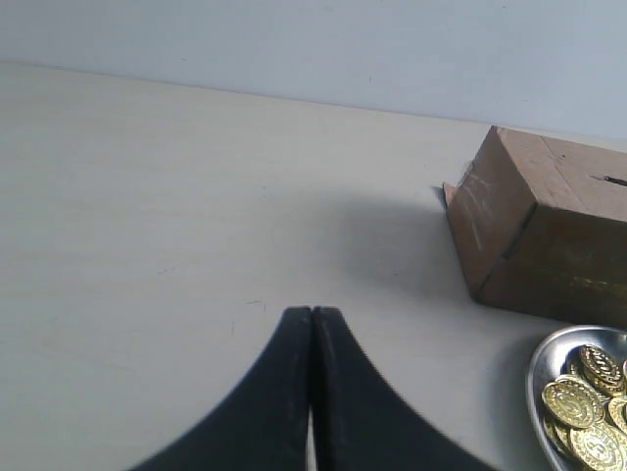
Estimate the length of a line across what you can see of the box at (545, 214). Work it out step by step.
True size ~ 16.3 cm
Edge pixels: (526, 312), (560, 140)
Size in pixels = sqrt((560 - 526)**2 + (312 - 140)**2) = 175 px
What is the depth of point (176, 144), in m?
0.518
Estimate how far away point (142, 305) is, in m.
0.333
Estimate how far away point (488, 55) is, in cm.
68.8
